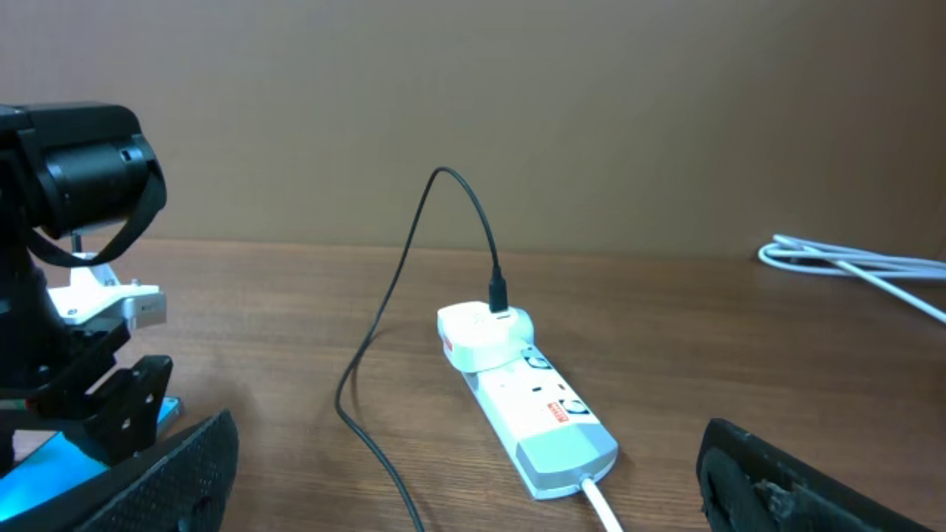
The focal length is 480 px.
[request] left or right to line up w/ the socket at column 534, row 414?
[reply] right
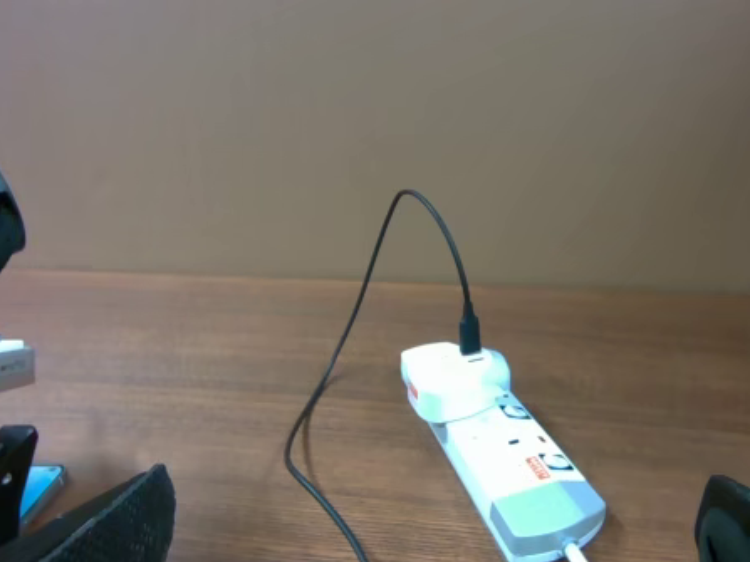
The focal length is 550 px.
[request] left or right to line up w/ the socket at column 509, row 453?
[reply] right
